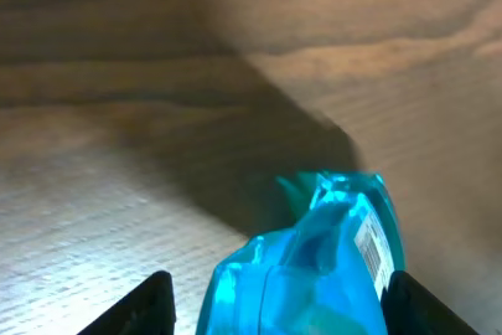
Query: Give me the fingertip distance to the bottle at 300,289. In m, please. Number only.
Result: 0.020
